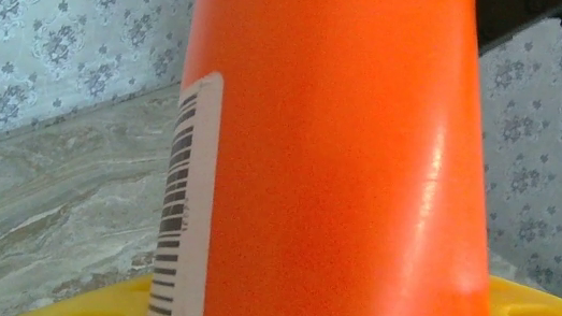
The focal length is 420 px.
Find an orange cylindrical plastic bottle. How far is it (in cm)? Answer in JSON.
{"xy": [334, 20], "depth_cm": 5.6}
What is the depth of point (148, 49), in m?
0.608
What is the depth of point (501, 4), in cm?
12.8
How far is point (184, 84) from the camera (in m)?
0.066
